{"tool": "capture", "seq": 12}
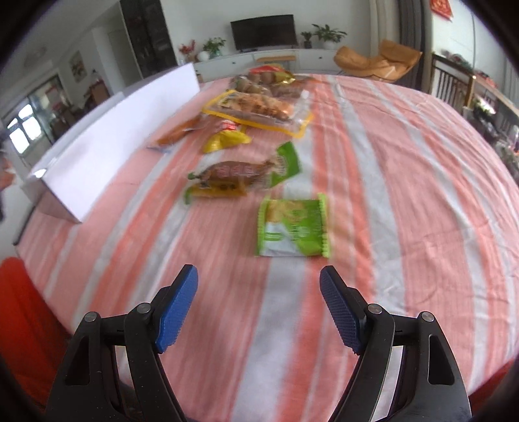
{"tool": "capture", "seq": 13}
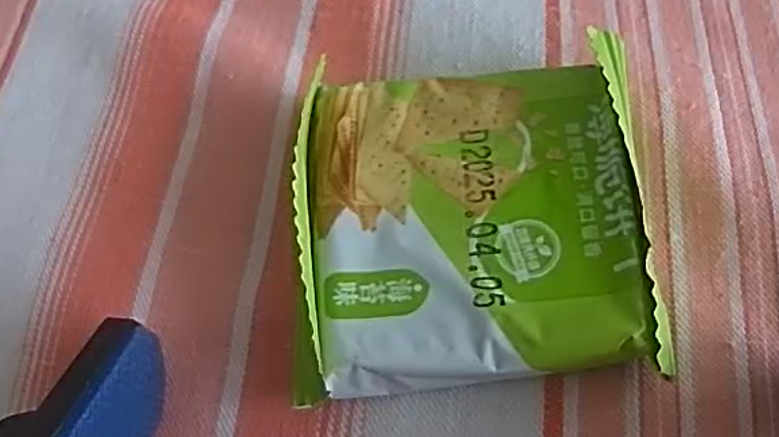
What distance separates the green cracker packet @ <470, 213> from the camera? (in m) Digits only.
0.119
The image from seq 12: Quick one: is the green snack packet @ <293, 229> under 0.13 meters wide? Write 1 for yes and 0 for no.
1
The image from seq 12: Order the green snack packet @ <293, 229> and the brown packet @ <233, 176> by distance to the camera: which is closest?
green snack packet
